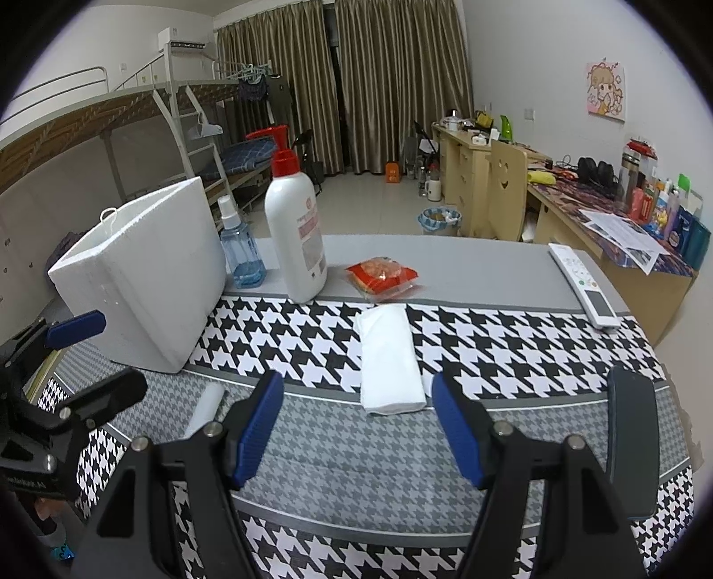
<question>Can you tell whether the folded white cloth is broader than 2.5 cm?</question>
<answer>yep</answer>
